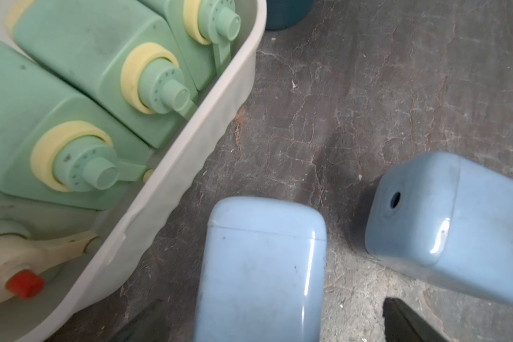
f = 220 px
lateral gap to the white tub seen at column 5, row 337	Left by 11 cm.
